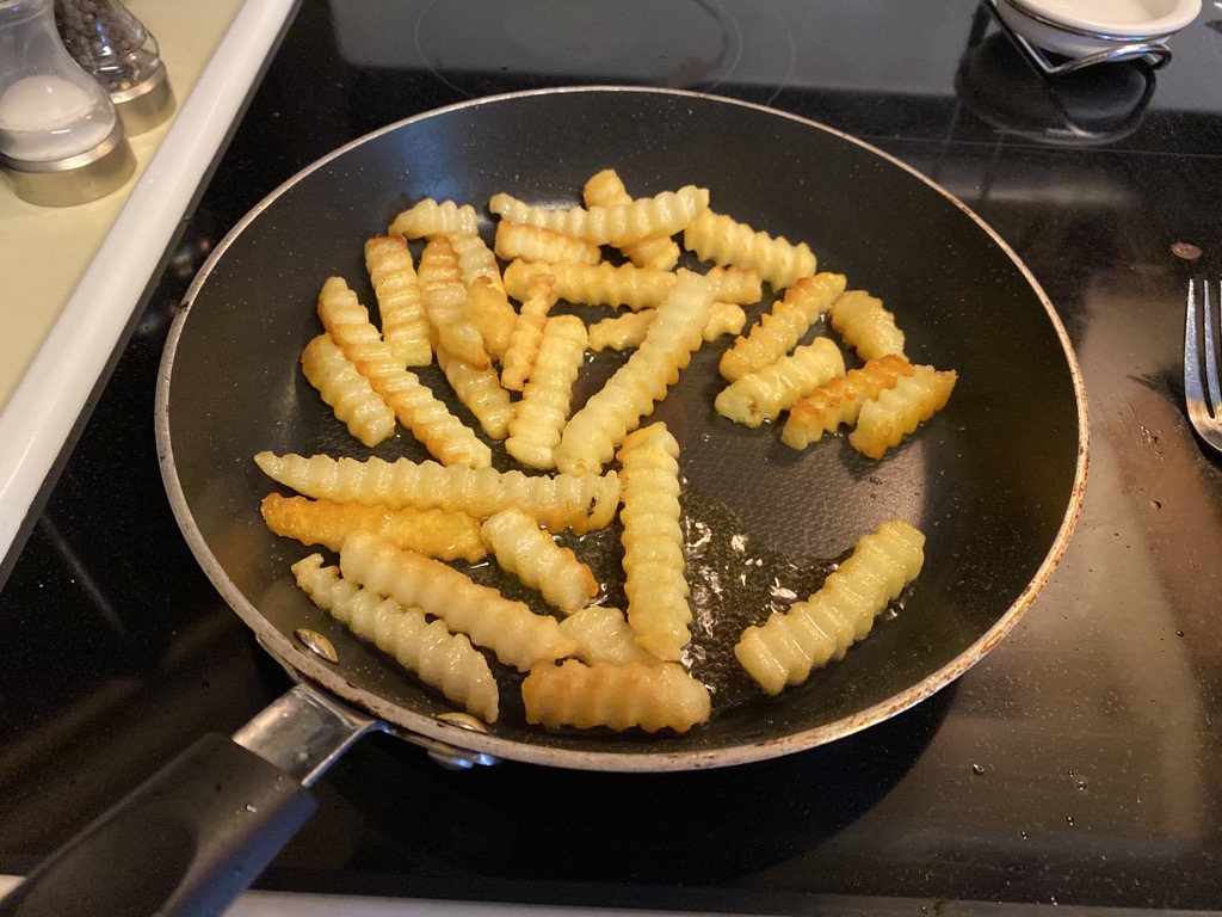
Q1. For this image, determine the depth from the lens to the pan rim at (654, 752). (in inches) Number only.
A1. 12.1

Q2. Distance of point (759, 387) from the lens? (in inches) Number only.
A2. 15.9

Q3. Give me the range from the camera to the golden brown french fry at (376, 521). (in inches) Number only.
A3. 14.2

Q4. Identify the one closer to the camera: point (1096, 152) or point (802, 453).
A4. point (802, 453)

